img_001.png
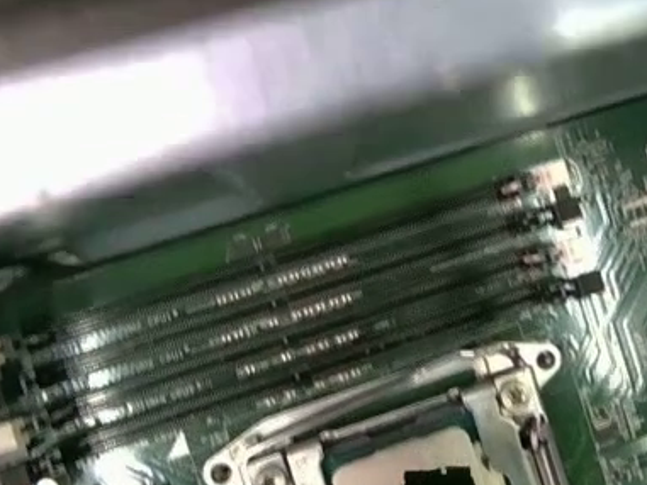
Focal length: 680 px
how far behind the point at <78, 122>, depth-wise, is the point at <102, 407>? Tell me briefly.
14.6 centimeters farther.
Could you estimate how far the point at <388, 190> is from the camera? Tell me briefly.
Around 18.6 centimeters.
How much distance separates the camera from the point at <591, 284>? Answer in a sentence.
I'd say 17.9 centimeters.
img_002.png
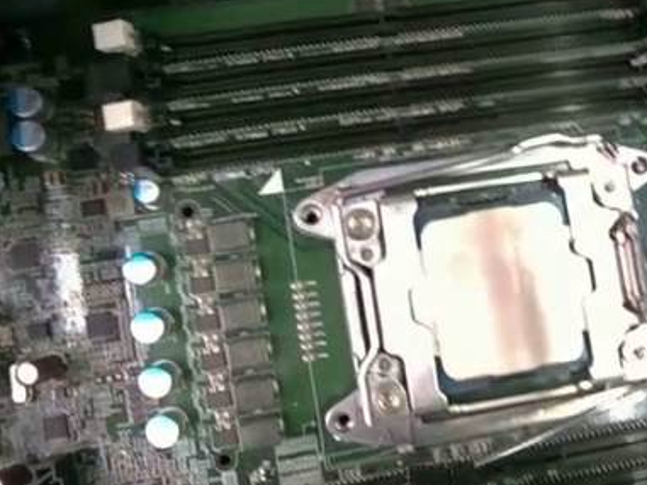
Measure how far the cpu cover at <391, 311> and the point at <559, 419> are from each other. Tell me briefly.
roughly 5.5 centimeters
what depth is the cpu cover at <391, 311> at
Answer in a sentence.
It's about 17.7 centimeters away.
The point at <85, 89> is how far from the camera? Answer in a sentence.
It's roughly 18.7 centimeters from the lens.
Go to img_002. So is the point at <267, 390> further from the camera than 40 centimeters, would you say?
No
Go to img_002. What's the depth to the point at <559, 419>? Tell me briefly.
Depth: 17.8 centimeters.
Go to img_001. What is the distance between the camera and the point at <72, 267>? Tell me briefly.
Estimated at 18.6 centimeters.
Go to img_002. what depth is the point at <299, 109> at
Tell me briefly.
18.3 centimeters from the camera.
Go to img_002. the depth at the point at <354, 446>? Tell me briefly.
18.0 centimeters from the camera.
